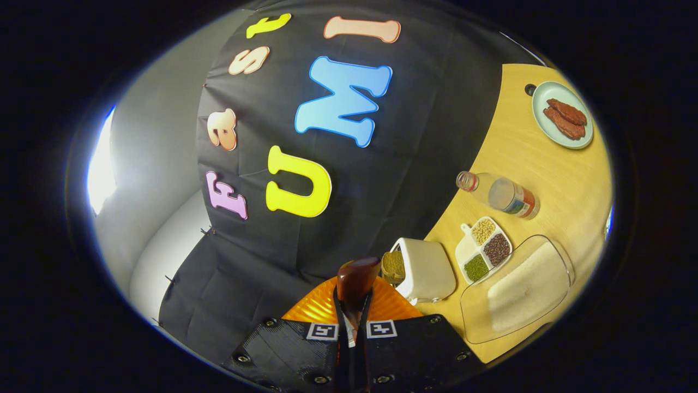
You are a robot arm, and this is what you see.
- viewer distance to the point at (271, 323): 6 cm
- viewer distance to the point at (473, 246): 37 cm
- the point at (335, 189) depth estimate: 70 cm
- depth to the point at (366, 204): 71 cm
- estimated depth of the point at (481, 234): 35 cm
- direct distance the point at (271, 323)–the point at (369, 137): 61 cm
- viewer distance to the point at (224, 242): 90 cm
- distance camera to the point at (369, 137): 57 cm
